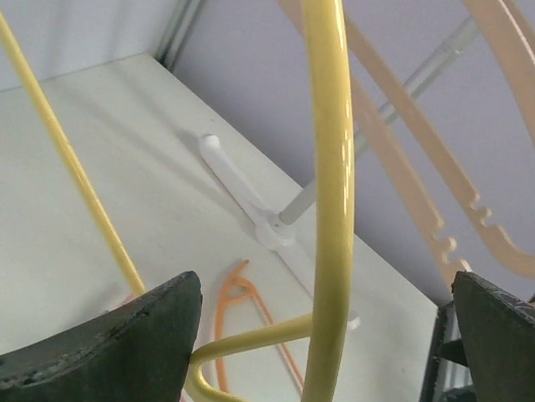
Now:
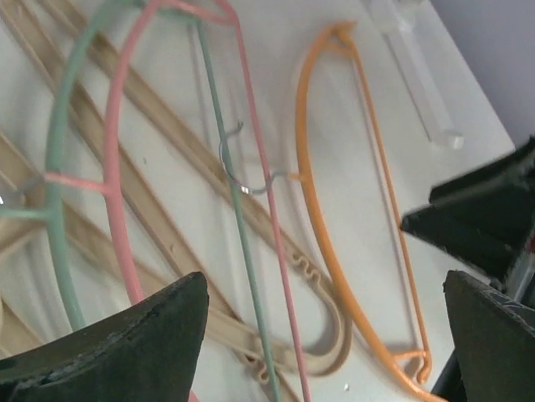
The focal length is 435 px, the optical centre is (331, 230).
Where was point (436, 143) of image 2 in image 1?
hidden
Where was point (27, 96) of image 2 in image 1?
out of view
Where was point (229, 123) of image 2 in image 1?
out of view
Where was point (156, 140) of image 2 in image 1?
out of view
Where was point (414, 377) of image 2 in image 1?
out of view
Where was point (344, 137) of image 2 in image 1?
[263, 375]
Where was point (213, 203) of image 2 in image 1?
out of view
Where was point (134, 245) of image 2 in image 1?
out of view
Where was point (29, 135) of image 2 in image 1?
out of view
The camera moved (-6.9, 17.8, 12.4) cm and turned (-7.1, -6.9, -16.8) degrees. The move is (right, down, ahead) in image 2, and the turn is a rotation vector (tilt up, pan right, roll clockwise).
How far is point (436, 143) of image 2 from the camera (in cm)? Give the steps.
Same point in image 1: hidden, so can't triangulate
Depth ≈ 52.4 cm
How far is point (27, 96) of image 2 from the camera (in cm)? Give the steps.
Same point in image 1: out of view, so can't triangulate
Depth ≈ 25.1 cm
